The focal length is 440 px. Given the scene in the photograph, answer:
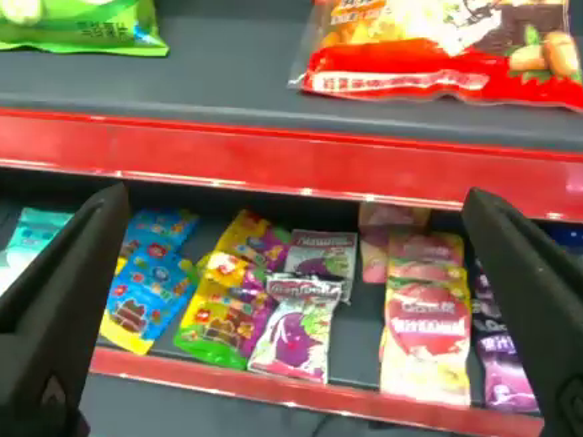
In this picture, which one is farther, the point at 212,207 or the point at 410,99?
the point at 212,207

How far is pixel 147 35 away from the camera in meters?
0.324

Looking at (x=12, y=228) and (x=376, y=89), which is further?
(x=12, y=228)

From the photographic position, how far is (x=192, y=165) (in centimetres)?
28.5

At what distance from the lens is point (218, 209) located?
0.742m

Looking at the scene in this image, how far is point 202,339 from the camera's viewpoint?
59.4cm

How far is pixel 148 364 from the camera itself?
60.7cm

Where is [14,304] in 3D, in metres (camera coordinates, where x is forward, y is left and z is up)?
(0.083, 0.054, -0.017)

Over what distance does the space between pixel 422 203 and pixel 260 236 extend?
44.3cm

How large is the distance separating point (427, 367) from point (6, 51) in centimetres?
56.9

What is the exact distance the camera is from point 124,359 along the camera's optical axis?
60.4cm

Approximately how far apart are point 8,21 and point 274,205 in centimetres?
48.0

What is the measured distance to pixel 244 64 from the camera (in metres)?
0.318

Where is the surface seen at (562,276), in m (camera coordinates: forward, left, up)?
(0.101, -0.059, -0.013)

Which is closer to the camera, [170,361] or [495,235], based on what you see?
[495,235]

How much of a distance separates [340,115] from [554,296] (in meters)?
0.197

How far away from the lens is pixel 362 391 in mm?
577

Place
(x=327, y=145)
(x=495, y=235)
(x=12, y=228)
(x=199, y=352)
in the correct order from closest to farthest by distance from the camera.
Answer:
(x=495, y=235) → (x=327, y=145) → (x=199, y=352) → (x=12, y=228)

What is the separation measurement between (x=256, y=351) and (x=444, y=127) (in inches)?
16.74

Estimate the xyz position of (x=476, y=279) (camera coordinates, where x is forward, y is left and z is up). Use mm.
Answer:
(665, -270, -89)

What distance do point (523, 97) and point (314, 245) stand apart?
45.2 centimetres

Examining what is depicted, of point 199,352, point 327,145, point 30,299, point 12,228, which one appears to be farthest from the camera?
point 12,228

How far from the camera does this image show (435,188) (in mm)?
273
